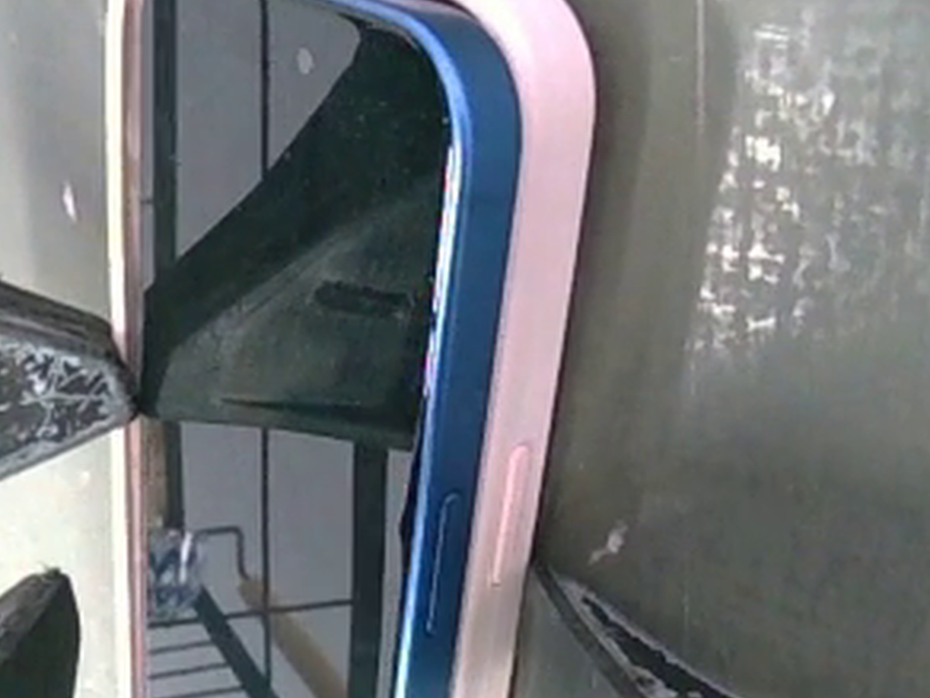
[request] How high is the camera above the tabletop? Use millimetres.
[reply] 108mm
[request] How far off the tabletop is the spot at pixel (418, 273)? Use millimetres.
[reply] 16mm
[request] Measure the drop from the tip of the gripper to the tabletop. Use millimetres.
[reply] 23mm
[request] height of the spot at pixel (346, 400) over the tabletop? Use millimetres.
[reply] 15mm
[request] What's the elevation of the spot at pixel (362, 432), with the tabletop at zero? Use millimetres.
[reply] 15mm
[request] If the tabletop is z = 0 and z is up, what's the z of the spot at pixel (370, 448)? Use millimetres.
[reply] 16mm
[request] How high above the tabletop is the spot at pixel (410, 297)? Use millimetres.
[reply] 16mm
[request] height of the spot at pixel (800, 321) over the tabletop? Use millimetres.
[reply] 0mm
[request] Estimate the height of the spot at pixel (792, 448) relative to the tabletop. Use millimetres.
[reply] 0mm
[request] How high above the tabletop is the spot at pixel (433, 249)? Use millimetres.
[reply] 17mm
